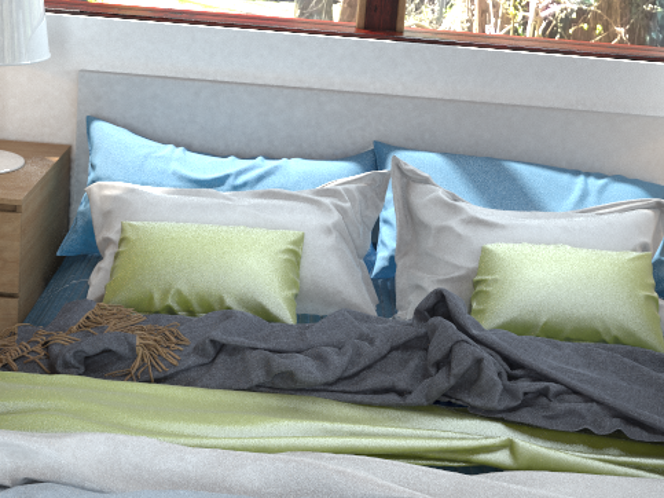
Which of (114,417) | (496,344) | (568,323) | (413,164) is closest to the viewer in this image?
(114,417)

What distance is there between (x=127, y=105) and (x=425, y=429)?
167 centimetres

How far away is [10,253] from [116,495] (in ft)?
4.16

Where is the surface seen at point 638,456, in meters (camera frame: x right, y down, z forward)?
(0.58, 0.39, 2.33)

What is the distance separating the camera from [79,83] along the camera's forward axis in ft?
11.6

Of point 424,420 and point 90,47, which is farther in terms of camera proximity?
point 90,47

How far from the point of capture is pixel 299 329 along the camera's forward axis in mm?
2541

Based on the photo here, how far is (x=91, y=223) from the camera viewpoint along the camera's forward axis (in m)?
3.30

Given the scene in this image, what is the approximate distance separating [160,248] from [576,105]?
4.63 feet

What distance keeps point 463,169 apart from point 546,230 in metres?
0.43

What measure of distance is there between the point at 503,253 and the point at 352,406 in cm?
78

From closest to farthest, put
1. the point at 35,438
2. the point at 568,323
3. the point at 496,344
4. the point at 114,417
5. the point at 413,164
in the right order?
the point at 35,438, the point at 114,417, the point at 496,344, the point at 568,323, the point at 413,164

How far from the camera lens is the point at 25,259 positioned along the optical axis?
3.15 meters

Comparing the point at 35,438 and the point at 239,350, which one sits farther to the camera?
the point at 239,350

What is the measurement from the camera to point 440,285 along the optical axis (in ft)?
9.99

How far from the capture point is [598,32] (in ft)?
12.1

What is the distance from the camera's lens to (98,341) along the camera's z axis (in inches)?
98.8

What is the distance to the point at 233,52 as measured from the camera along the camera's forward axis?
11.6ft

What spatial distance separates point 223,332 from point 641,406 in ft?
2.79

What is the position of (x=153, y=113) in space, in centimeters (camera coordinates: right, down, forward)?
(-54, -41, 357)

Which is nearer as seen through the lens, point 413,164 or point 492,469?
point 492,469

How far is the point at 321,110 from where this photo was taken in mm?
3568

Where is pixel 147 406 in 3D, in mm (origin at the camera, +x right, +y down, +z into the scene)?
(-350, 296, 2312)
